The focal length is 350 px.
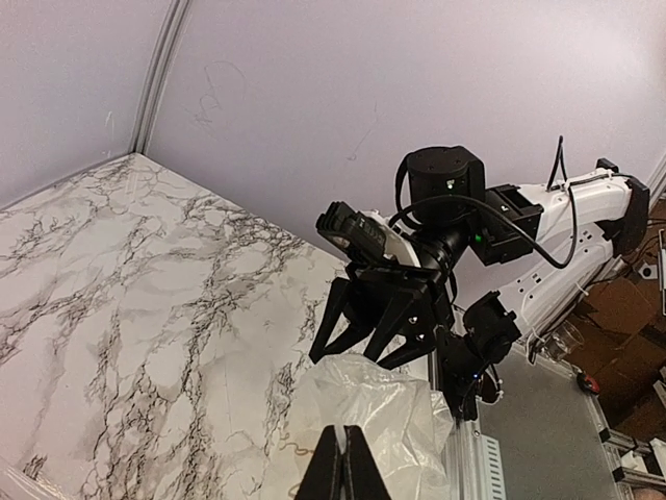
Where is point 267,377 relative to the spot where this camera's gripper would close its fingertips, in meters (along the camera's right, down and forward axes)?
(-0.086, 0.090, 0.304)

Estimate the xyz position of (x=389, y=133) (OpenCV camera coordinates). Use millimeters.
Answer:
(91, -223, 605)

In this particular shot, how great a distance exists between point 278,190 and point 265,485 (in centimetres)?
54.1

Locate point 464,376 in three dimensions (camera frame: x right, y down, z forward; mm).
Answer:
(199, 190, 514)

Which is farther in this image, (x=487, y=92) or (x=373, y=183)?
(x=373, y=183)

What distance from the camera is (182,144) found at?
680 millimetres

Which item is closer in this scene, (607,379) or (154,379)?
(154,379)

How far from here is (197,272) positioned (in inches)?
18.88

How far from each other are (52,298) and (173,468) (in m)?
0.24

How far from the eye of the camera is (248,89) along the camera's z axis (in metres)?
0.61

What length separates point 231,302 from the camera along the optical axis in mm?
466

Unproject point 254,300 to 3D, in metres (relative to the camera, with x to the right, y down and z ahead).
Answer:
(-0.122, 0.062, 0.491)

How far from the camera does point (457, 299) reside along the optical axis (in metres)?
0.75

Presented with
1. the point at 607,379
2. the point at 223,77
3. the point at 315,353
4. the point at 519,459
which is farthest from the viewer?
the point at 607,379

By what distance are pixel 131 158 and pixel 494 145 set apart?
720 millimetres

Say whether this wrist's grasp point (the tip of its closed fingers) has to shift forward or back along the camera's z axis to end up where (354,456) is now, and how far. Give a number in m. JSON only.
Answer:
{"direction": "back", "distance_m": 0.019}

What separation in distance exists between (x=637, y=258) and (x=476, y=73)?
0.40 meters

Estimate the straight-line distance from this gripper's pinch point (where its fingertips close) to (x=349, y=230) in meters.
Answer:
0.17

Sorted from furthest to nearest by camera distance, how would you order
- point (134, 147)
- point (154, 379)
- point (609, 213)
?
1. point (134, 147)
2. point (609, 213)
3. point (154, 379)

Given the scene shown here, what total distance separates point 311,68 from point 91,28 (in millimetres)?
395

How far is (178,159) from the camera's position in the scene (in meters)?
0.70

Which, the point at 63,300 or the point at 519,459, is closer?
the point at 63,300

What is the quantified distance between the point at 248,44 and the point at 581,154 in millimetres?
670

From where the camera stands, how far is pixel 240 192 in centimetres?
70.5

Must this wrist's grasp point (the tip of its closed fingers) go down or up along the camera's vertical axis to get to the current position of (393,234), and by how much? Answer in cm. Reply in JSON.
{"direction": "up", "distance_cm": 7.1}

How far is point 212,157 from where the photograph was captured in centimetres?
68.3

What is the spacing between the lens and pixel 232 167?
0.69 meters
